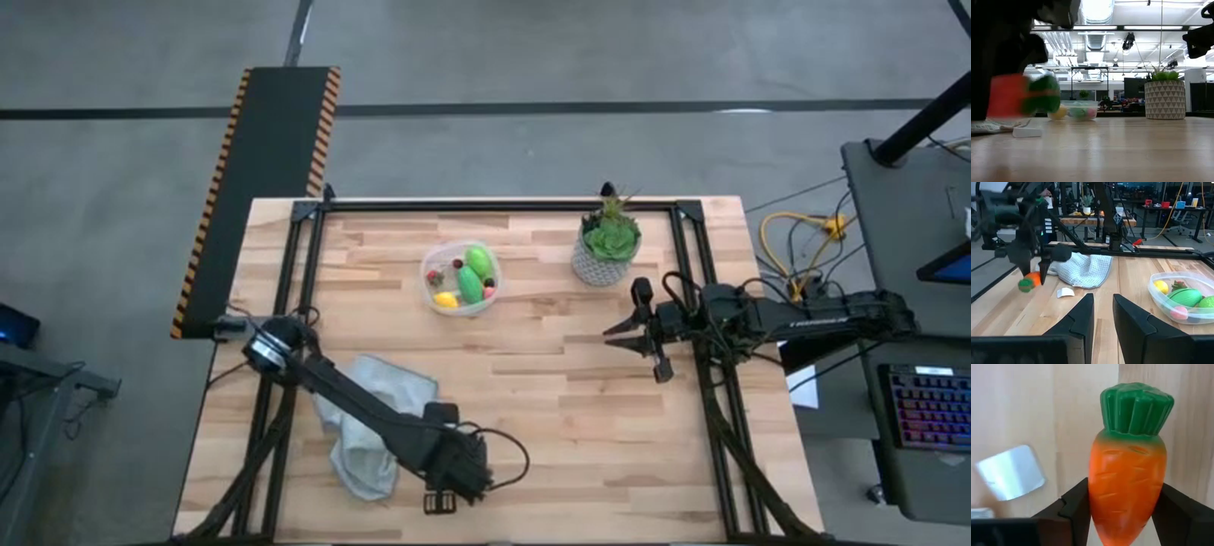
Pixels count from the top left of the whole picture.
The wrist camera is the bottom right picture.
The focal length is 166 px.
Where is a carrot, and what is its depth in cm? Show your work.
Pixel: (1128, 479)
Opposite edges: (1090, 460), (1165, 469)
Span in pixels = √((1165 − 1090)² + (469 − 460)²) = 76 px
Real span ≈ 3.6 cm
Depth = focal length × real span / span in pixels = 166 × 3.6 / 76 = 7.9 cm
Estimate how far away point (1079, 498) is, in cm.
7.5
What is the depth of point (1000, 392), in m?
0.146
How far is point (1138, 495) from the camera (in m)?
0.076
